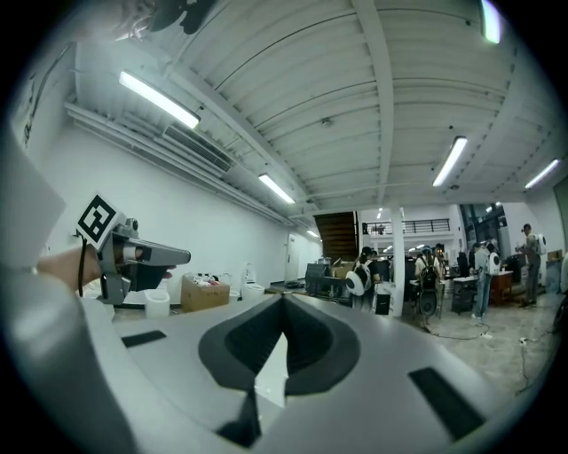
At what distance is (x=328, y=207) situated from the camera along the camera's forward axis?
3912 millimetres

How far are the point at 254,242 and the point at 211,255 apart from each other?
135.7cm

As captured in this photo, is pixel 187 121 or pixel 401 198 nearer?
pixel 187 121

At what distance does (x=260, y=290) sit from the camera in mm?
3029

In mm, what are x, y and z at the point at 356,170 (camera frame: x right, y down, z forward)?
(1353, -1107, 2286)

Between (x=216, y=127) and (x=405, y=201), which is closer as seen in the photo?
(x=216, y=127)

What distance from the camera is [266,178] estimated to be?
224.3cm

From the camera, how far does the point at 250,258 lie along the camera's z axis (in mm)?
3650

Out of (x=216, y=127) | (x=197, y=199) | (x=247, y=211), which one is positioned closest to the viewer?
(x=216, y=127)

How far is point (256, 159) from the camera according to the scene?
2.253 metres

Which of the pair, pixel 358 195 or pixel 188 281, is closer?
pixel 188 281

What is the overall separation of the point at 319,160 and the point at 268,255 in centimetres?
325.0

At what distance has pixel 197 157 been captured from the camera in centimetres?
189.0

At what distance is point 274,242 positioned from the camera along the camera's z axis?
4658 millimetres

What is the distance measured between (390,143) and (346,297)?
3314mm

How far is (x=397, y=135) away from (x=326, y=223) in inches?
132.47

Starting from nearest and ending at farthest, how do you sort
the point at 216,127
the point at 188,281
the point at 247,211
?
1. the point at 216,127
2. the point at 188,281
3. the point at 247,211

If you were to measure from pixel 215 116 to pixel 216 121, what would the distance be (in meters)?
0.079

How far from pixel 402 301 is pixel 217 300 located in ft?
12.190

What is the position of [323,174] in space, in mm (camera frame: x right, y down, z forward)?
(757, -1094, 2549)

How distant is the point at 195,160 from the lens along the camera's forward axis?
1.893 m

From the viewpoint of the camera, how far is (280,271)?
4814 millimetres

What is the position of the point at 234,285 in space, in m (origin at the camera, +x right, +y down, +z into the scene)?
(-1.305, 1.476, 3.097)
